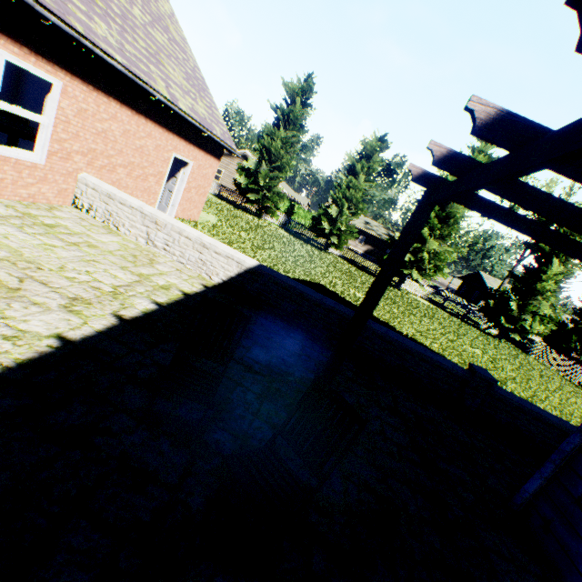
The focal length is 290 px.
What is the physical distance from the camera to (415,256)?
923 inches

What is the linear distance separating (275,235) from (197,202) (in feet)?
28.2

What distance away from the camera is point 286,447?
3084 millimetres

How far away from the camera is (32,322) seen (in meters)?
3.07

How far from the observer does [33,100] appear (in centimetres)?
1305

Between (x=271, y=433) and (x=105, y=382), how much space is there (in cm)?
175

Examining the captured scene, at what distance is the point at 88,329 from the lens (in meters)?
3.36

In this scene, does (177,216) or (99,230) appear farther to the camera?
(177,216)

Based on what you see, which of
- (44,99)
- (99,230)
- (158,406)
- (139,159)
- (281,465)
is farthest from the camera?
(44,99)

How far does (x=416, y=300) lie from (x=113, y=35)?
23.5 m

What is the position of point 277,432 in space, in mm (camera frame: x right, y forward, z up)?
(-107, 2369, -1151)

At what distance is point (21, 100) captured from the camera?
13.2 meters

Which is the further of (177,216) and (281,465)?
(177,216)

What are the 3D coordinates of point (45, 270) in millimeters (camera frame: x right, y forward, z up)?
(-3408, 4047, 285)

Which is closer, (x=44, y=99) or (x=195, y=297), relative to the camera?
(x=195, y=297)

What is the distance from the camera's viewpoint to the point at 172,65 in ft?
29.8

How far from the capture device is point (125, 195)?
670 cm

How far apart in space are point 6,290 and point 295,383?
3.71 meters

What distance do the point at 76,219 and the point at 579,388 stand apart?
90.9 ft

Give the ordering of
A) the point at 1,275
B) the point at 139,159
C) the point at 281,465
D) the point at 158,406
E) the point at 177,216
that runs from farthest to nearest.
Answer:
the point at 177,216 → the point at 139,159 → the point at 1,275 → the point at 158,406 → the point at 281,465

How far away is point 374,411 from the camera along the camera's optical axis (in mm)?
4574

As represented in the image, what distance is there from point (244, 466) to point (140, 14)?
461 inches

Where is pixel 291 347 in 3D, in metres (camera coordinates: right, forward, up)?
(0.01, 5.31, -1.04)
